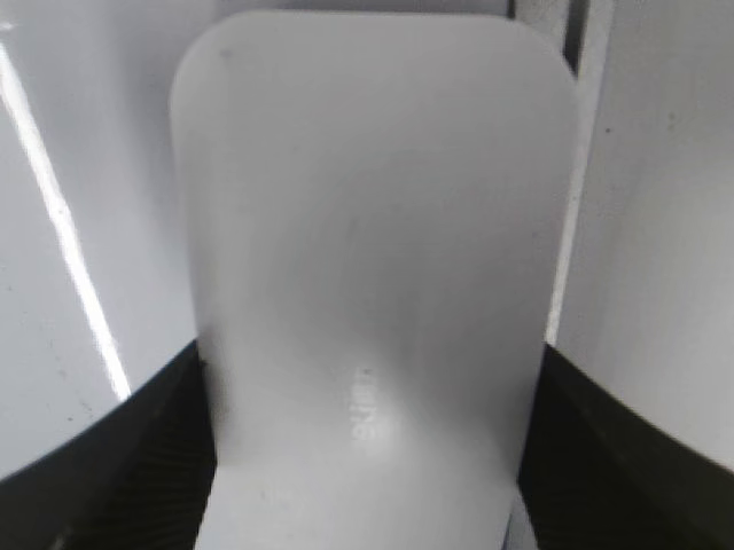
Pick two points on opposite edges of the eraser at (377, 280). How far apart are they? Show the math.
Actual span: about 6.5 cm
Edge pixels: (194, 280), (552, 280)
Span in the image = 552 - 194 = 358 px
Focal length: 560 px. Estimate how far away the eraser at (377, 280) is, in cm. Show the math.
Depth = focal length * actual span / span in the image = 560 * 6.5 / 358 = 10.2 cm
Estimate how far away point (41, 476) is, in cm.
7.2
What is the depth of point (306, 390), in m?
0.111
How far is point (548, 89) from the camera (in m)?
0.087
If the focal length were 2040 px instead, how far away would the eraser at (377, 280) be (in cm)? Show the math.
Depth = focal length * actual span / span in the image = 2040 * 6.5 / 358 = 37.0 cm
